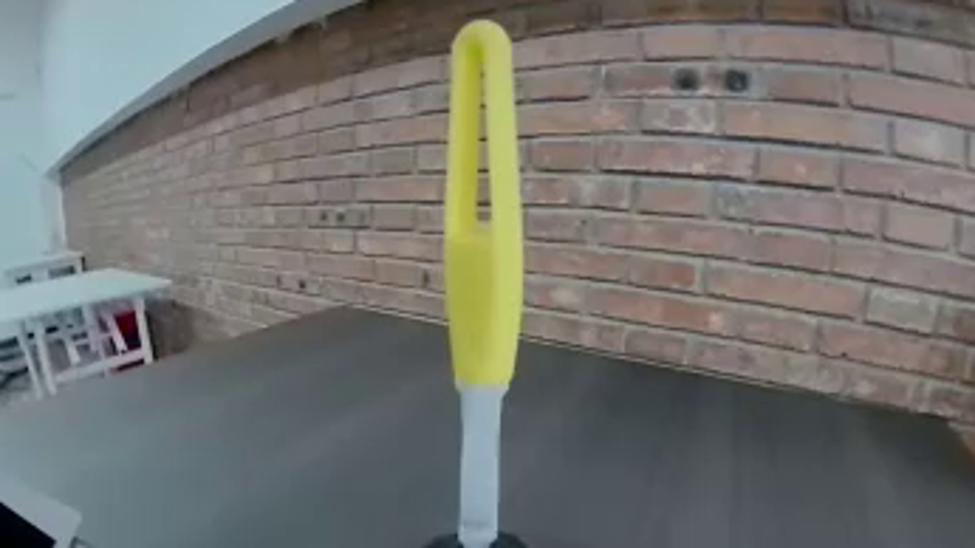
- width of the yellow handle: 1.7 cm
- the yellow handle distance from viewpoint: 10.0 cm
